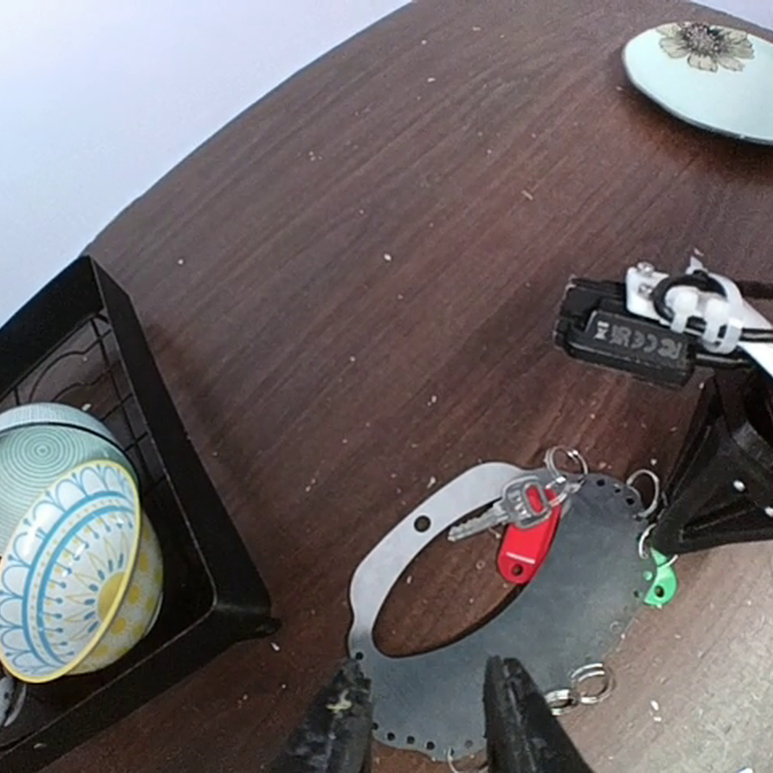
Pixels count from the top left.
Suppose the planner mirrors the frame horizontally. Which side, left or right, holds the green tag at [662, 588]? Left.
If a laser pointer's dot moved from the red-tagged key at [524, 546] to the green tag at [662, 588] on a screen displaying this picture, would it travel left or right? Right.
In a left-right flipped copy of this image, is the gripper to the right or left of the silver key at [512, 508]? Right.
